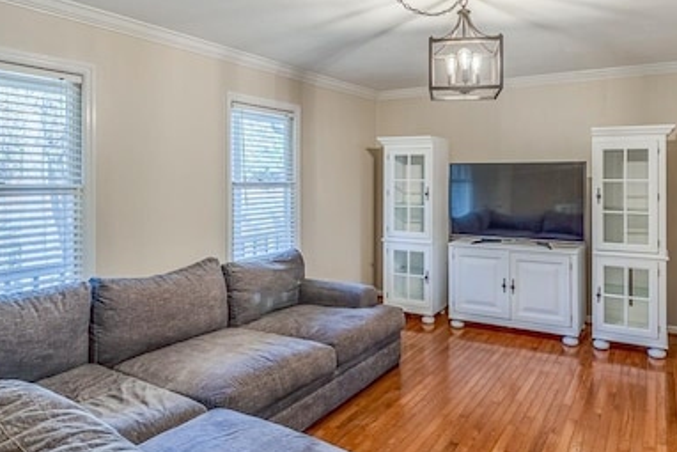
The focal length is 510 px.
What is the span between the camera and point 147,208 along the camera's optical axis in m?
3.63

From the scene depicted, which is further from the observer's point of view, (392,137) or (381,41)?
(392,137)

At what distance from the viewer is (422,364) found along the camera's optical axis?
402 centimetres

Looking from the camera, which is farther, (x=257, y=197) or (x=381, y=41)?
(x=257, y=197)

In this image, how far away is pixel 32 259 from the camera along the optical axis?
122 inches

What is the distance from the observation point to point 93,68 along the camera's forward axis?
3.24 metres

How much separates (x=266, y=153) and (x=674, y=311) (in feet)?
12.8

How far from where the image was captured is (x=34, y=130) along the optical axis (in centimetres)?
305

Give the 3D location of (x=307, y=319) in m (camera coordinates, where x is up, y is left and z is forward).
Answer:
(-0.61, 0.19, 3.52)

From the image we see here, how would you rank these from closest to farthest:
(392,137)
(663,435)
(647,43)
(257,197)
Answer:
(663,435)
(647,43)
(257,197)
(392,137)

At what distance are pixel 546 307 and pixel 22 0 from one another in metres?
4.42

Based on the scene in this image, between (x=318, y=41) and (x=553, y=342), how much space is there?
321 centimetres

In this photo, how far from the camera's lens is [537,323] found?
4.58 meters

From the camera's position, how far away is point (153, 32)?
3511 mm

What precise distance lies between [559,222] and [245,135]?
2903 millimetres

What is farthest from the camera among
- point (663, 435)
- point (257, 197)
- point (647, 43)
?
point (257, 197)

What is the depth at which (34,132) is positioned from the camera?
305cm

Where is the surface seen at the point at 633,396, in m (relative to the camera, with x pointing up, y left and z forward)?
(-1.10, -1.94, 3.37)

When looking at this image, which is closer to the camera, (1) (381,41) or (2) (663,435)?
(2) (663,435)

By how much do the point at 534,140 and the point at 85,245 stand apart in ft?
13.2

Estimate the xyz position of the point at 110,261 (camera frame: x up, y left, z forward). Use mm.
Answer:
(-209, 1445, 3441)

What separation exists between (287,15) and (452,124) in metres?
2.78

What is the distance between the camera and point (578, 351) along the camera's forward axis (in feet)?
13.8
